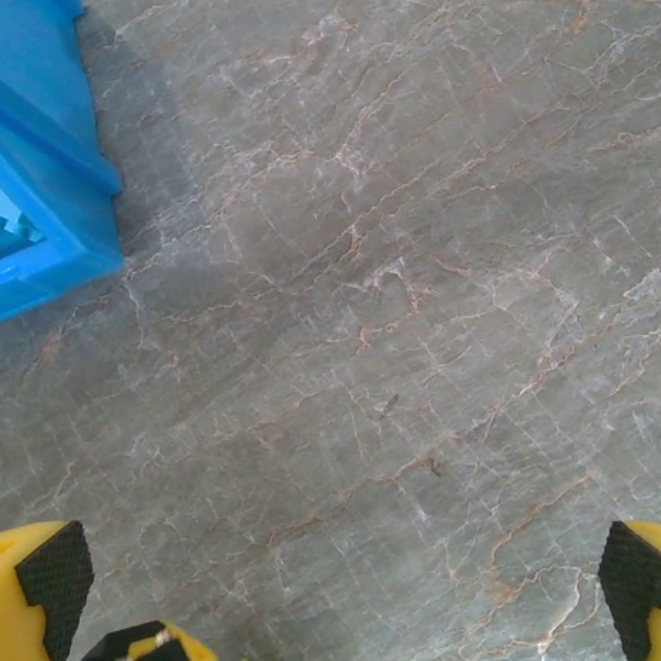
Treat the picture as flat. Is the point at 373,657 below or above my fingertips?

below

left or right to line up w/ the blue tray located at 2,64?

left

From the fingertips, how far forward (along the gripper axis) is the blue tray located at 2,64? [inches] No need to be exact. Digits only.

9

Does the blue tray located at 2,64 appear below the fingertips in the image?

no

